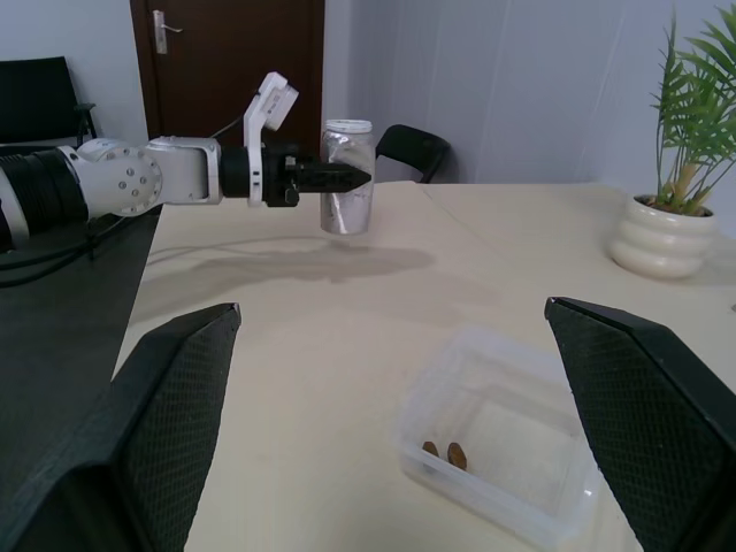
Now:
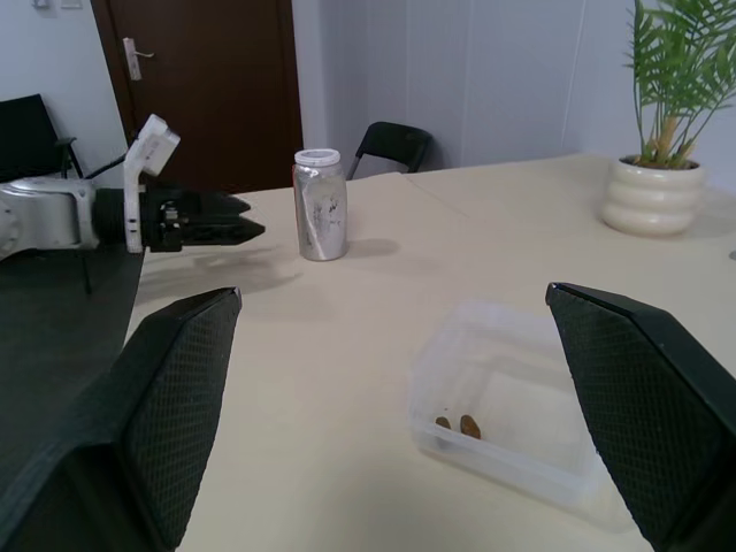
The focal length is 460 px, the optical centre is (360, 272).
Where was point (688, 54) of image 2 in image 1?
[716, 104]
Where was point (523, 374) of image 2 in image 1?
[515, 407]
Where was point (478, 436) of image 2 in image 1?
[464, 466]
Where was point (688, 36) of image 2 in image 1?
[718, 85]
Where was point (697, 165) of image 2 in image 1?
[711, 213]
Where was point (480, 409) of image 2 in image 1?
[468, 438]
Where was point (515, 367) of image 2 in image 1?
[508, 399]
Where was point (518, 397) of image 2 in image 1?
[507, 430]
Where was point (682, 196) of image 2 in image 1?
[692, 242]
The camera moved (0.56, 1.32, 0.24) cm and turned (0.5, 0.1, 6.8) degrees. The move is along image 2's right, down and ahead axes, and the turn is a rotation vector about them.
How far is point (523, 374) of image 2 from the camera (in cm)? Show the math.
In image 1: (515, 407)
Lens distortion: small
Corrected for the turn = (515, 407) rotated by (-0.5, -0.1, -6.8) degrees = (530, 392)
Shift in y = 392 - 374 = 18 px
Pixels from centre = 392 - 272 = 120 px
Depth = (focal length * move down - pixels from centre * move ahead) / shift = (460 * 1.32 - 120 * 0.24) / 18 = (607.2 - 28.8) / 18 = 578.4 / 18 = 32.1 cm
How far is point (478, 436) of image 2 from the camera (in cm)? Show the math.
In image 1: (464, 466)
Lens distortion: small
Corrected for the turn = (464, 466) rotated by (-0.5, -0.1, -6.8) degrees = (486, 457)
Shift in y = 457 - 436 = 21 px
Pixels from centre = 457 - 272 = 185 px
Depth = (focal length * move down - pixels from centre * move ahead) / shift = (460 * 1.32 - 185 * 0.24) / 21 = (607.2 - 44.4) / 21 = 562.8 / 21 = 26.8 cm
